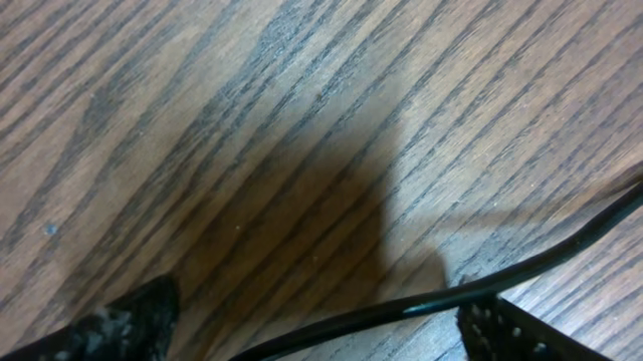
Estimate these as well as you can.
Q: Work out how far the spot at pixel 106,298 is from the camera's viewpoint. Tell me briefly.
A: I'd say 0.097 m.
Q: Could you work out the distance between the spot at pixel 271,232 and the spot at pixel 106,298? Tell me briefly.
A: Estimated: 0.054 m.
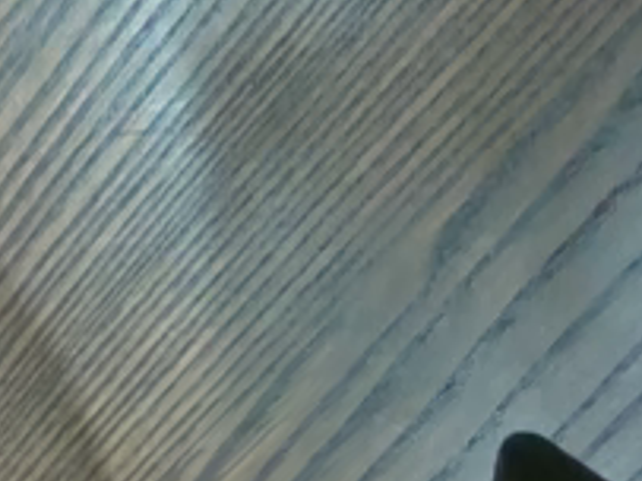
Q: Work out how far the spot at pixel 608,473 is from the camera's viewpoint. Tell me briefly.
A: I'd say 0.233 m.
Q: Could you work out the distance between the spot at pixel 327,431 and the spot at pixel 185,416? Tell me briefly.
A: Estimated: 0.032 m.
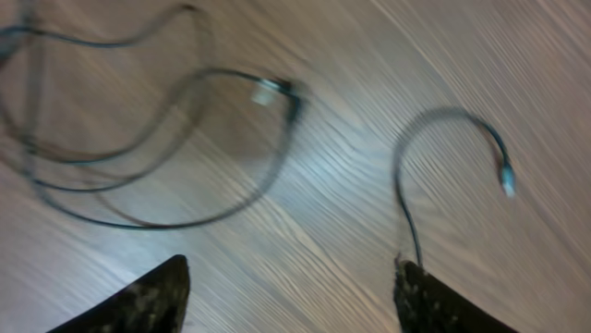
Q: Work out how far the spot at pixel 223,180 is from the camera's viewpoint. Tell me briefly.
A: I'd say 0.306 m.
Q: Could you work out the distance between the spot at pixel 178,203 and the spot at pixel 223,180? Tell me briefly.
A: Estimated: 0.051 m.
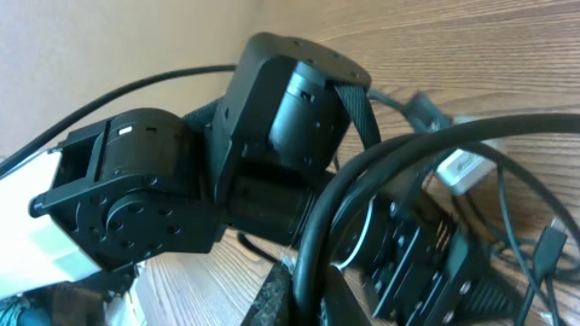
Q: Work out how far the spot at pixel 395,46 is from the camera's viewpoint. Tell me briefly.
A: I'd say 0.511 m.
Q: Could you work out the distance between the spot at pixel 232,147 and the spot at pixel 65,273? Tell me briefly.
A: Estimated: 0.111 m.
